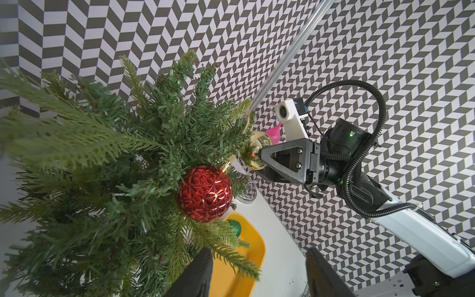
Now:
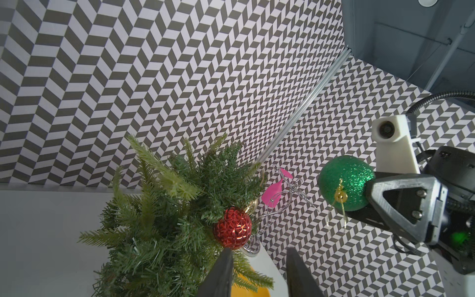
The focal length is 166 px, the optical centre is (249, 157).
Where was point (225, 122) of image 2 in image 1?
[207, 46]
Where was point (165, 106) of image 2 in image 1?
[108, 15]
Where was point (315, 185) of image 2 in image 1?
[316, 127]
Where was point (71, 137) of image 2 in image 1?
out of view
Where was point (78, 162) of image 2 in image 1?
[5, 104]
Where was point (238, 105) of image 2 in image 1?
[223, 18]
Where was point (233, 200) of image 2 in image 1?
[203, 156]
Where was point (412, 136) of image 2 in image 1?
moved
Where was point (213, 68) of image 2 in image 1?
out of view
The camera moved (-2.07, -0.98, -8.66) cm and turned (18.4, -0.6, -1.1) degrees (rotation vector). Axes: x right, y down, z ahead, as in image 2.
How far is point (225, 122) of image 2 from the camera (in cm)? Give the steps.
In image 1: (207, 46)
Lens distortion: small, but non-square pixels can throw off triangulation
Depth ≈ 63.2 cm
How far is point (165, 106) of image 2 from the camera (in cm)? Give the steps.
In image 1: (108, 15)
Lens distortion: small, but non-square pixels can throw off triangulation
Depth ≈ 46.4 cm
